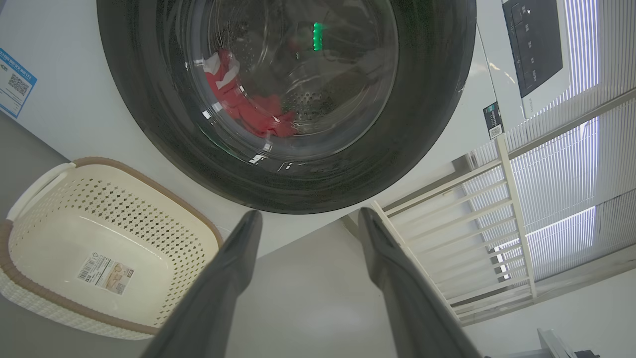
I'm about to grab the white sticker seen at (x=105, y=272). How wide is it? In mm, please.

50 mm.

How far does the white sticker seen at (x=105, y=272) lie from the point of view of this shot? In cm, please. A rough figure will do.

43 cm.

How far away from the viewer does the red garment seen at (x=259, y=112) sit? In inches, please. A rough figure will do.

18 in.

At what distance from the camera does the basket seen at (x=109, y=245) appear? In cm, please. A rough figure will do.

46 cm.

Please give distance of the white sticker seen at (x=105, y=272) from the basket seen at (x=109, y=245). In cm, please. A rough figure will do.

5 cm.

